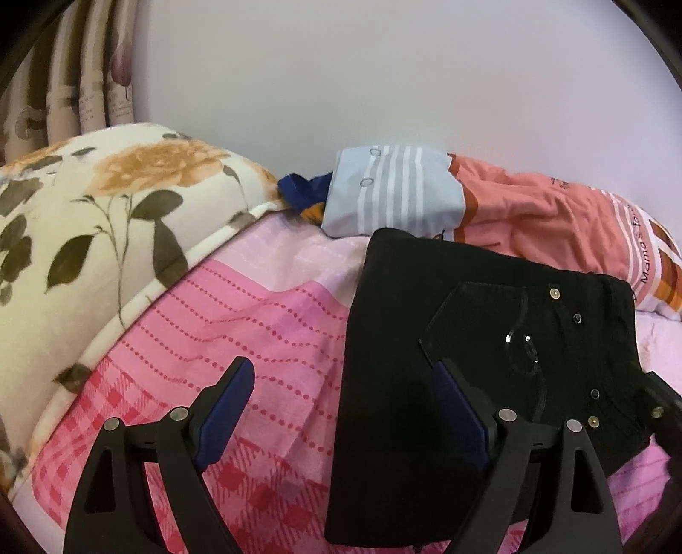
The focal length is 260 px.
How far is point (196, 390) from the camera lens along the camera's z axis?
0.14m

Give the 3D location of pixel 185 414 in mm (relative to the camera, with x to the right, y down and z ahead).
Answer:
(-50, 40, 68)

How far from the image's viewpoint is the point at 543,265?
0.605 ft

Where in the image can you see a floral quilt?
(85, 239)

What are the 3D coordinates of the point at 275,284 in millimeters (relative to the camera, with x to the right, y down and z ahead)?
(-59, -5, 237)

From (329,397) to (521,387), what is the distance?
0.409 ft

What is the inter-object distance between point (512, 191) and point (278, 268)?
0.28m

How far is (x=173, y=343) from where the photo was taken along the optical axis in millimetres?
176

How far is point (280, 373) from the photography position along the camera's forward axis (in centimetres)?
16.0

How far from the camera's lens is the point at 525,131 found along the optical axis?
0.935 ft

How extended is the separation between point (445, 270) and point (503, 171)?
260 millimetres

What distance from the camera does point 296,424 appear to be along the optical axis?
136mm

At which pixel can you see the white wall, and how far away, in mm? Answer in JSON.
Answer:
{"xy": [384, 77], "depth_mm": 311}

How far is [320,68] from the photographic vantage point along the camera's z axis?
323 mm

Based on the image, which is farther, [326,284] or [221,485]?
[326,284]

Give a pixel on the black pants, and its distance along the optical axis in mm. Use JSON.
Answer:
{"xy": [448, 341], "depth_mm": 150}

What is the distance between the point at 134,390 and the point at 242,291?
128 mm

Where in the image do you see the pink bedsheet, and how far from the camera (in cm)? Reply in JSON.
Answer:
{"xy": [256, 324], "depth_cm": 18.3}

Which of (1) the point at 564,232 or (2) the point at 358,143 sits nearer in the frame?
(1) the point at 564,232

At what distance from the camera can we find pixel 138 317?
0.584ft

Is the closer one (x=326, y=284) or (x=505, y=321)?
(x=505, y=321)
